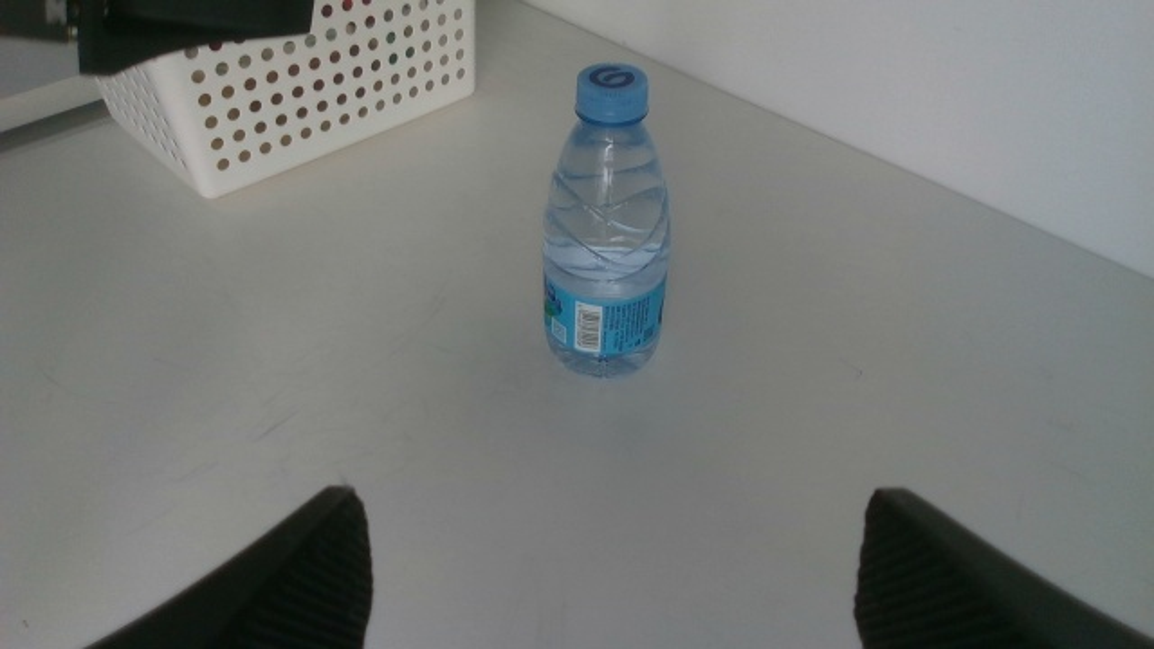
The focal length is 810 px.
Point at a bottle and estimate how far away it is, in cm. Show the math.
Position in the image: (606, 235)
Edge pixels: (545, 219), (669, 219)
Size in the image = 669 − 545 = 124 px
Actual size ≈ 6.1 cm
Distance = focal length × actual size ÷ size in the image = 810 × 6.1 ÷ 124 = 39.8 cm
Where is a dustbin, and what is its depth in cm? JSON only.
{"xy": [309, 91], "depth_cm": 56.5}
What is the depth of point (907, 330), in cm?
48.7
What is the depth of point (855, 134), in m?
0.649
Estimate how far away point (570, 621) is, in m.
0.351
